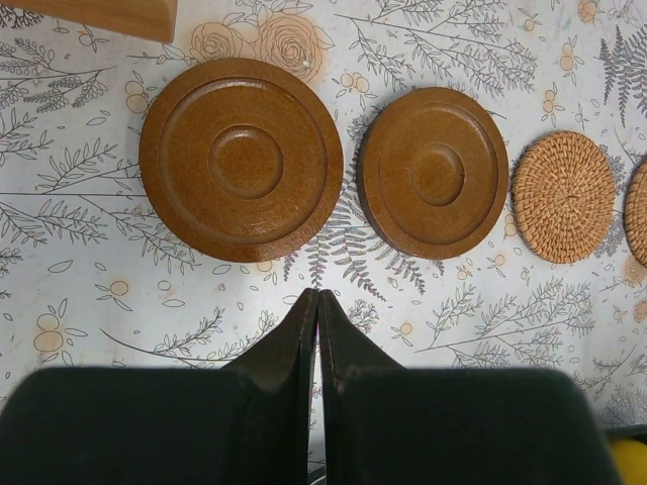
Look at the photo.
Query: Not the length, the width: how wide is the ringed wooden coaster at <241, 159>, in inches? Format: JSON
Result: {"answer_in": 4.2}
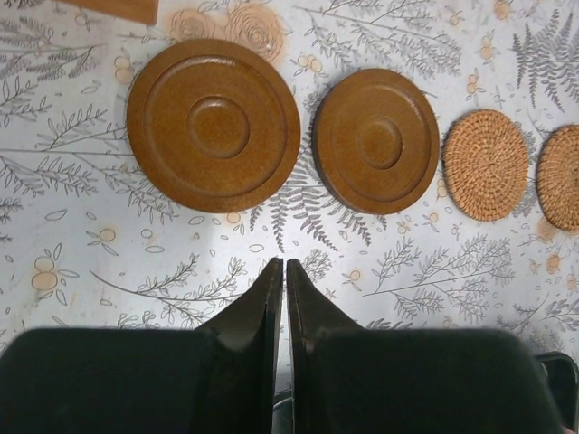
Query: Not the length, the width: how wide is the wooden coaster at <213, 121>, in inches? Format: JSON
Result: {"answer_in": 4.2}
